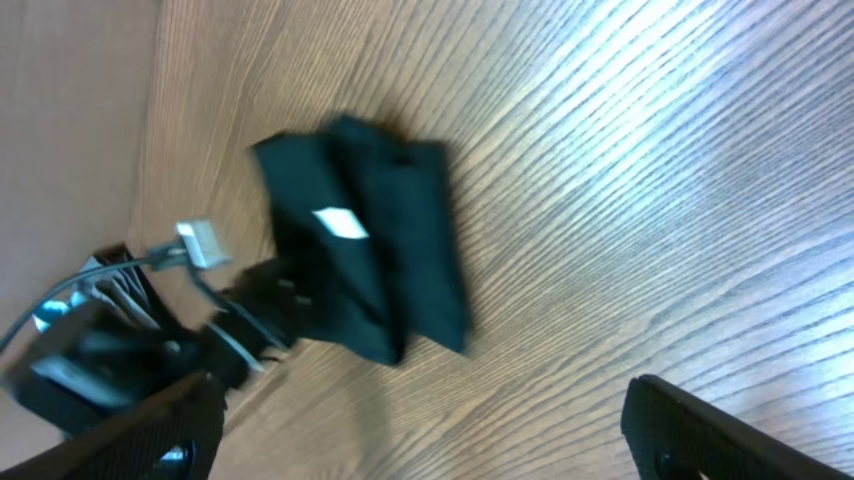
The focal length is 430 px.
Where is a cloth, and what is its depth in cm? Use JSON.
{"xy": [356, 184], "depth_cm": 36.4}
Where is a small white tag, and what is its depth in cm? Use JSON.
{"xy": [339, 220], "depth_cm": 36.8}
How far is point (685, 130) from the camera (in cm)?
23.1
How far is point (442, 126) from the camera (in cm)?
31.9
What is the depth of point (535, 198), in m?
0.295
